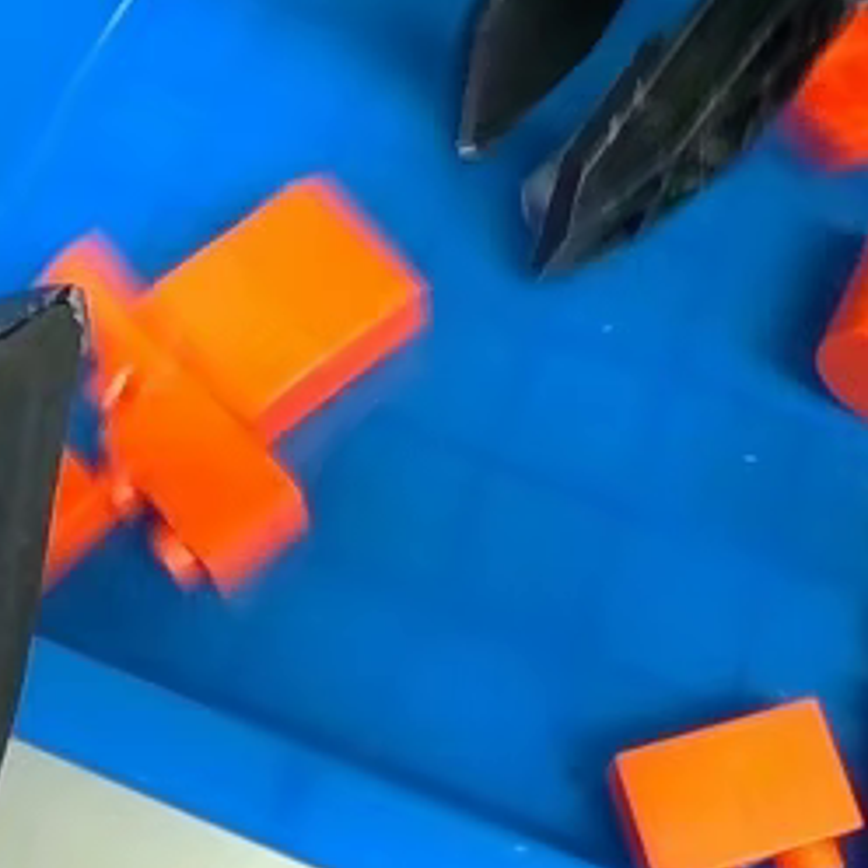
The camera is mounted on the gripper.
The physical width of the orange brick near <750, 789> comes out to 17 mm.
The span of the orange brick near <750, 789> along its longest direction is 29 mm.
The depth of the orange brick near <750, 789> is 181 mm.
